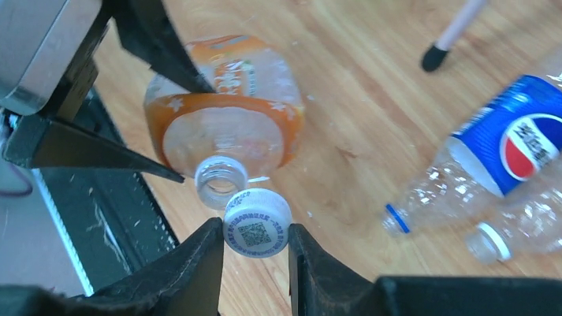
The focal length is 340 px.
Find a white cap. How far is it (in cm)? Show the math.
Pixel: (257, 223)
Edge pixels: (257, 188), (257, 258)
Apparent size = 258 - 188 = 70 px
Actual size ≈ 3.0 cm
Distance from the camera = focal length · actual size / apparent size = 340 · 3.0 / 70 = 14.6 cm
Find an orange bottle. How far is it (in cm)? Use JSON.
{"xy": [226, 118], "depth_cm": 21.2}
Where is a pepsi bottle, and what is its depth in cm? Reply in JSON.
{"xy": [522, 146], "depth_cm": 25.7}
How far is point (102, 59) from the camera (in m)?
0.460
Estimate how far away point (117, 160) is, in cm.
18.2
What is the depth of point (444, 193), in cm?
27.4
